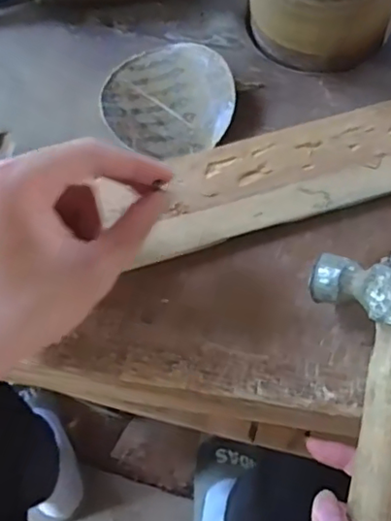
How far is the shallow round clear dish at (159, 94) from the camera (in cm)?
40.6
